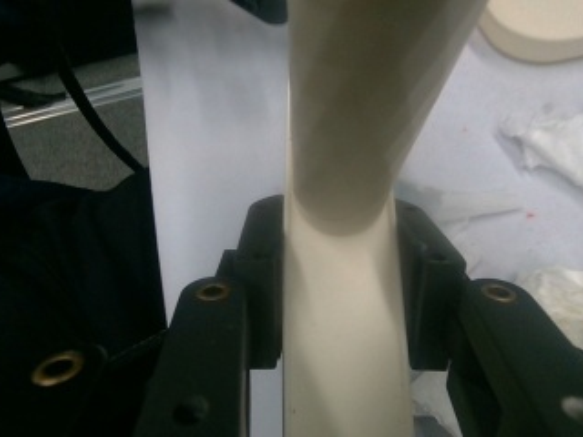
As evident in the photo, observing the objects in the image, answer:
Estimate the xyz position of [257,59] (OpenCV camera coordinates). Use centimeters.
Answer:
(-2.3, -10.8, 26.9)

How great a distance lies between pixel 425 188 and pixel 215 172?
114mm

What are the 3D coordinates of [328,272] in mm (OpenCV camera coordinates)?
(8, 12, 88)

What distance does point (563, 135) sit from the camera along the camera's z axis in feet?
0.677

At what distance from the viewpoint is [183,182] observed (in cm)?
22.3

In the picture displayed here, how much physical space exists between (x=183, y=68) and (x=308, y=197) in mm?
217

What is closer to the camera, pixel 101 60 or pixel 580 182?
pixel 580 182

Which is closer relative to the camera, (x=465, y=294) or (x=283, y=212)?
(x=465, y=294)

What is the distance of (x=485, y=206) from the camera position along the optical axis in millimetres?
196

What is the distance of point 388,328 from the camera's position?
8.0 centimetres

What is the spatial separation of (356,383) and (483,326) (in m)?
0.026

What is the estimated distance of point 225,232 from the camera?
0.668 ft

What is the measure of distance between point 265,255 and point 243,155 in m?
0.156

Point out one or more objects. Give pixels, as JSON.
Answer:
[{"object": "brush", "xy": [352, 164]}]

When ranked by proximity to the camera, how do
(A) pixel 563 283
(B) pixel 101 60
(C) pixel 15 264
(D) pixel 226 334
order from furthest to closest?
(B) pixel 101 60 > (C) pixel 15 264 > (A) pixel 563 283 > (D) pixel 226 334

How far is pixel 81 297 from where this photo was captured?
0.254 m

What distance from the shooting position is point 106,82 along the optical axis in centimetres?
126.5

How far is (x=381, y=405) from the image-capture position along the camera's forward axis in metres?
0.072
